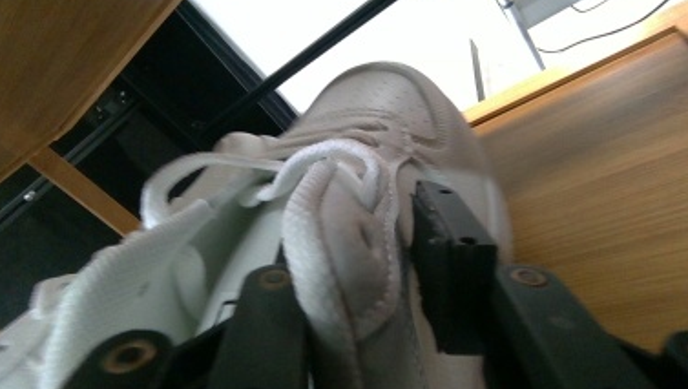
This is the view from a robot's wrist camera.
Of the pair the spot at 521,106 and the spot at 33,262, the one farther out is the spot at 33,262.
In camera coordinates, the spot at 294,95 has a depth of 1.581 m.
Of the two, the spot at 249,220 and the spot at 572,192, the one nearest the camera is the spot at 249,220.
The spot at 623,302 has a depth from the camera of 0.131 m.
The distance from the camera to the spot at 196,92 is 1.399 m.
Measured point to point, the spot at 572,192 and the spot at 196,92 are 1.422 m apart.
